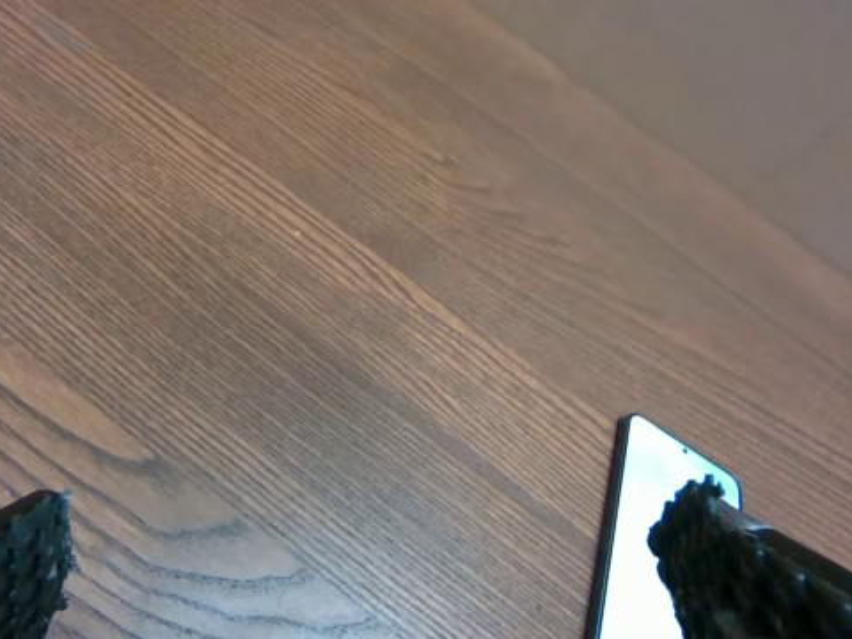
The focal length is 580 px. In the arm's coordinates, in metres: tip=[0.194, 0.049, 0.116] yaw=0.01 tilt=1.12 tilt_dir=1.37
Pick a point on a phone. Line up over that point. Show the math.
Phone: pixel (657, 462)
Where the gripper would land: (194, 626)
Error right in the image ≈ 0.230 m
Error up in the image ≈ 0.089 m
Image right, in the arm's axes = (cos(yaw), sin(yaw)) = (cos(0.01), sin(0.01)) = (1.000, 0.010)
Image up, in the arm's axes = (-sin(yaw), cos(yaw)) = (-0.010, 1.000)
Move = error right × image right + error up × image up = 0.230 × (1.000, 0.010) + 0.089 × (-0.010, 1.000) = (0.229, 0.091) m
New position = tip + move = (0.194, 0.049) + (0.229, 0.091) = (0.423, 0.140) m
Length of the move = √(0.229² + 0.091²) = 0.246 m
Lined up before moving (within 0.02 m)? 0.246 ≥ 0.02, so no
